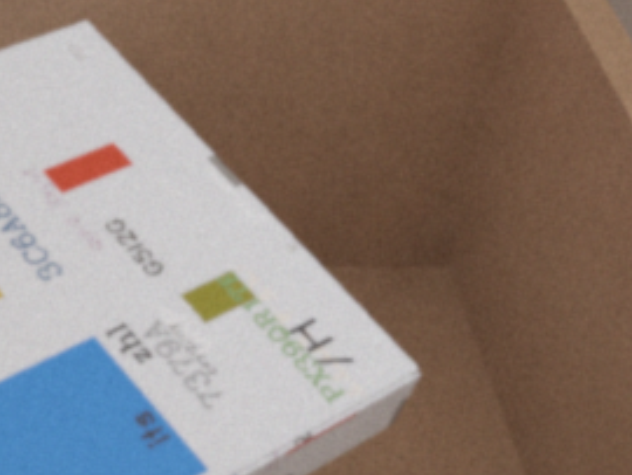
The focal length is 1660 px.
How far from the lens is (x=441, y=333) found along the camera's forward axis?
51.4cm

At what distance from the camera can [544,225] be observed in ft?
1.503

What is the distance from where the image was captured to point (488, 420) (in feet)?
1.594

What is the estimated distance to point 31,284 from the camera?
13.13 inches

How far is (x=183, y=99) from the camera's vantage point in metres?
0.482

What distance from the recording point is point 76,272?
1.113 feet

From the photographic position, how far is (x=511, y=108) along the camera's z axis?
485mm

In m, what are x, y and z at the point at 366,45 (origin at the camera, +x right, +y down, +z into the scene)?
(0.014, -0.055, 0.482)

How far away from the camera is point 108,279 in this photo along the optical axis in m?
0.340

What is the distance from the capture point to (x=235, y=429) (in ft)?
1.063
